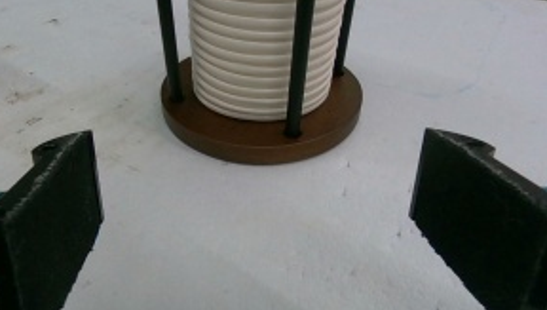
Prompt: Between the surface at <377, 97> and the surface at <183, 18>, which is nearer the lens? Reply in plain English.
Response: The surface at <377, 97> is closest.

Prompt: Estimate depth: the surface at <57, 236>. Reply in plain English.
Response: 7.8 cm or so.

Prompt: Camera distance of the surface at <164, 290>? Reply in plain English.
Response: The surface at <164, 290> sits about 13.7 cm away.

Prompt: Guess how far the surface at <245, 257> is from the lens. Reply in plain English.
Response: 15.0 cm.

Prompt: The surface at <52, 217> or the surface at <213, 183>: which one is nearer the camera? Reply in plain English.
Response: The surface at <52, 217> is closer to the camera.

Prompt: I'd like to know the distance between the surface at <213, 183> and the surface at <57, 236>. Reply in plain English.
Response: Roughly 10.2 cm in a straight line.

